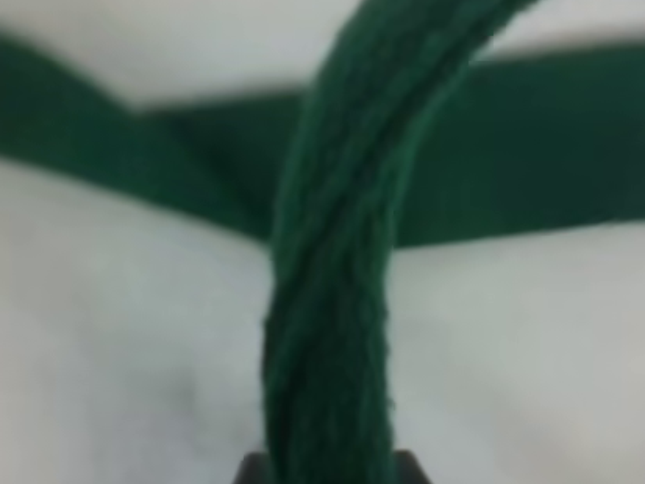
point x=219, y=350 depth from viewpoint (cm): 24.9
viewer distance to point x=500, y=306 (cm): 25.1
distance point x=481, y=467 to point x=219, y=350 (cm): 7.9
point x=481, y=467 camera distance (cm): 26.0
